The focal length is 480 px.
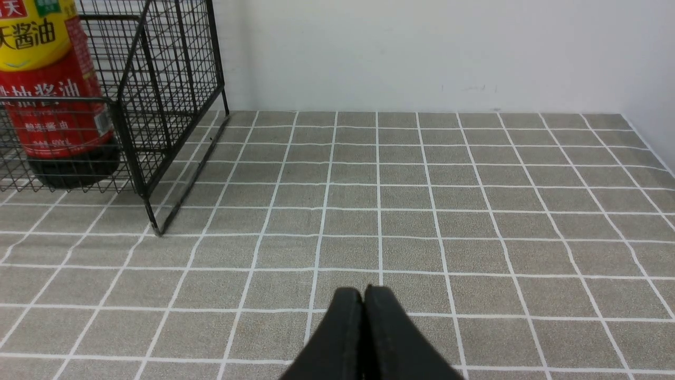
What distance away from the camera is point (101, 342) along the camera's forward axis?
0.297 m

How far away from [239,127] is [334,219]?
7.74 inches

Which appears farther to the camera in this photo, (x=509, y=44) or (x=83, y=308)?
(x=509, y=44)

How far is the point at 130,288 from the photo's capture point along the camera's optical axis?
0.333 meters

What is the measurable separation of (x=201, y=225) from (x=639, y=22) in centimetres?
49.2

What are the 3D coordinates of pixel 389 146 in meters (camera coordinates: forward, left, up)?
(0.505, -0.055, 0.051)

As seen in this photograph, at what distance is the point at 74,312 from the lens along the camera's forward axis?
1.037 ft

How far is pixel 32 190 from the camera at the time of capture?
1.415ft

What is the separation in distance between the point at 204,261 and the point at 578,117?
0.449 m

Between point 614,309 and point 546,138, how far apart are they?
0.238m

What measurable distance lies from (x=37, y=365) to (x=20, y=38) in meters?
0.196

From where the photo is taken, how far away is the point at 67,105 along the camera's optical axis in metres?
0.315

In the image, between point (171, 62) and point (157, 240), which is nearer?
point (157, 240)

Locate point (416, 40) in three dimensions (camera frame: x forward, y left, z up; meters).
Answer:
(0.528, -0.087, 0.170)

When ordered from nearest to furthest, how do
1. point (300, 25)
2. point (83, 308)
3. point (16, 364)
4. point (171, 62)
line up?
point (16, 364), point (83, 308), point (171, 62), point (300, 25)

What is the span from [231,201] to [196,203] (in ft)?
0.096

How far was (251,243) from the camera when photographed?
0.374m

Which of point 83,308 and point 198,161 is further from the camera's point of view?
point 198,161

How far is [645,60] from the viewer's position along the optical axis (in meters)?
0.529

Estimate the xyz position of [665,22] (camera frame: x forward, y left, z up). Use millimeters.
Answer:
(505, -347, 182)

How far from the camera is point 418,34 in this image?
1.721 ft

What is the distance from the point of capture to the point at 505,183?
17.64 inches

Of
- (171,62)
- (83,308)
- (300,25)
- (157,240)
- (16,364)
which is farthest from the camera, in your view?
(300,25)
